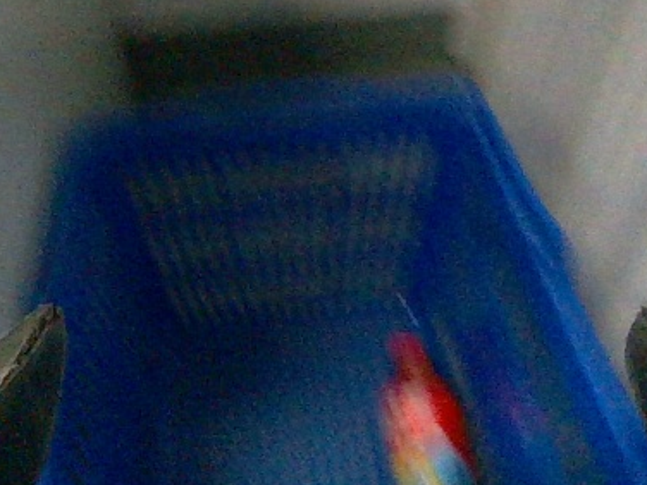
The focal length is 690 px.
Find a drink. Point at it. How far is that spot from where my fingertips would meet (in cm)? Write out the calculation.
Where the fingertips would meet: at (338, 334), depth ≈ 10.0 cm
Drink: at (429, 449), depth ≈ 53.7 cm
Forward = object depth − fingertip depth = 53.7 − 10.0 = 43.7 cm
Right of the fingertips ≈ 10.6 cm
Down from the fingertips ≈ 19.0 cm
Distance = √(forward² + right² + down²) = √(43.7² + 10.6² + 19.0²) = 48.8 cm
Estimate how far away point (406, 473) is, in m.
0.539
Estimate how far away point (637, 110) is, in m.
0.469
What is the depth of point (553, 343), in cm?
37.1
